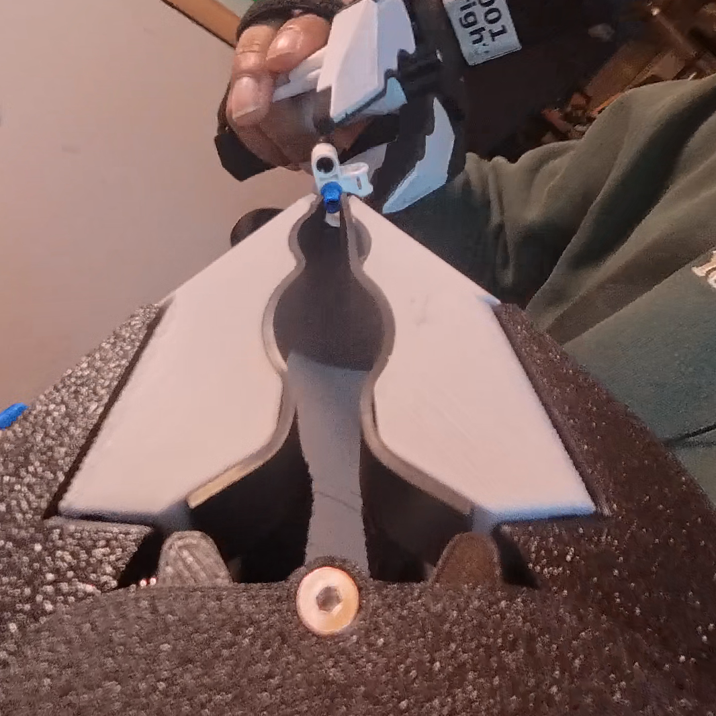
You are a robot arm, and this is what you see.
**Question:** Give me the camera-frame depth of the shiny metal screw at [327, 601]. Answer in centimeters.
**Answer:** 6 centimeters.

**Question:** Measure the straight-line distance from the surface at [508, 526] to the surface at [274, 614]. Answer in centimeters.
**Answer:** 3 centimeters.

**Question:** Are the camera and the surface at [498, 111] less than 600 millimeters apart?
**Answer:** No.

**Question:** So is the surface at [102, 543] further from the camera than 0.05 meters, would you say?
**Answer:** Yes.

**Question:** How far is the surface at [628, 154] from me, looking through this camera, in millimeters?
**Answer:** 337 millimeters.

